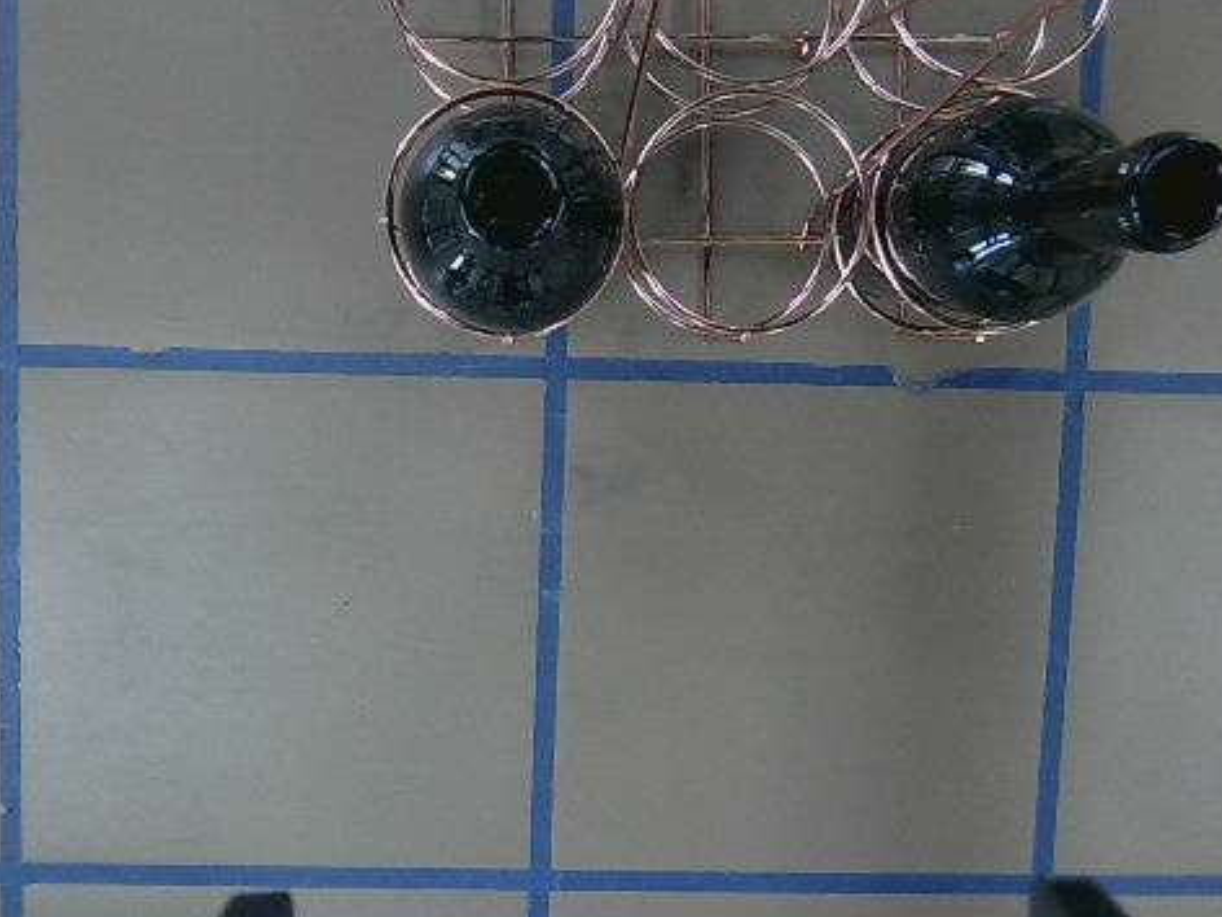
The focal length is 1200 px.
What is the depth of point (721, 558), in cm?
54.8
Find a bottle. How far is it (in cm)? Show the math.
Location: (1016, 203)
Edge pixels: (1013, 99), (1094, 290)
Span in pixels = √((1094 − 1013)² + (290 − 99)²) = 207 px
Actual span ≈ 6.5 cm
Depth = focal length × actual span ÷ span in pixels = 1200 × 6.5 ÷ 207 = 37.7 cm
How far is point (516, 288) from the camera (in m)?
0.367
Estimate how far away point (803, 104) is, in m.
0.524
